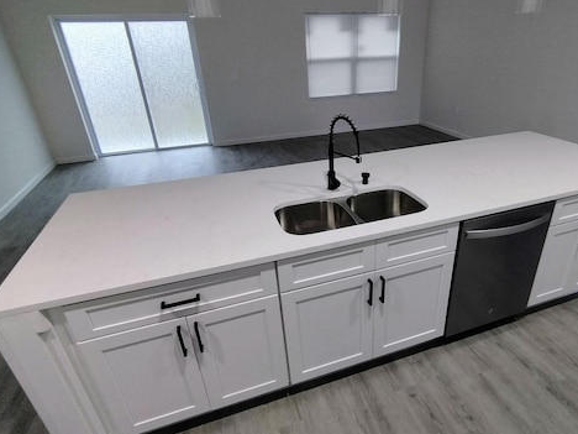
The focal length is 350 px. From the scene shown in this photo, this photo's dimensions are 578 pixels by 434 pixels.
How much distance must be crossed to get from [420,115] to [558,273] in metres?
5.27

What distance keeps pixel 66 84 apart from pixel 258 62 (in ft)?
8.58

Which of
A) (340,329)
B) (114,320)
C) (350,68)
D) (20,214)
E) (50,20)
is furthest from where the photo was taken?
(350,68)

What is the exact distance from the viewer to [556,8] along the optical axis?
3587 millimetres

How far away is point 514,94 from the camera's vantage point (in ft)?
14.2

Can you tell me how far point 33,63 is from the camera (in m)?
4.92

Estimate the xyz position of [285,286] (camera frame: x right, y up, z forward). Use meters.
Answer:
(0.00, -0.27, 1.39)

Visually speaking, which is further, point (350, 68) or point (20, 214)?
point (350, 68)

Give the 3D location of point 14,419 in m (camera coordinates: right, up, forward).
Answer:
(-1.26, -0.95, 1.80)

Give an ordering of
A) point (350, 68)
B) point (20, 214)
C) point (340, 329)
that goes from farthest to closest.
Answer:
point (350, 68) > point (20, 214) > point (340, 329)

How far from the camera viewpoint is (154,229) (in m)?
1.51

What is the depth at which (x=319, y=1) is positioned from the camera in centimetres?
525

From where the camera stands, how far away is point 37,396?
4.24ft

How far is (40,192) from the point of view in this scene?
4.59m

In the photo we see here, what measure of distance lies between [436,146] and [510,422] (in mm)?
1630

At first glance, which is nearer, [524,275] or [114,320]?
[114,320]

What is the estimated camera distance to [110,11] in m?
4.84

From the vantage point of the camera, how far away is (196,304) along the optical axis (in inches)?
51.8

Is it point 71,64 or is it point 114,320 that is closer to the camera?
point 114,320

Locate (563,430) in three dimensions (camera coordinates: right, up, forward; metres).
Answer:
(1.19, -0.93, 1.38)

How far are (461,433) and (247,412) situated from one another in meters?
0.96

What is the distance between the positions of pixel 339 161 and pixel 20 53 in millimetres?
4891

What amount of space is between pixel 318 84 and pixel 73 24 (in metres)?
3.43
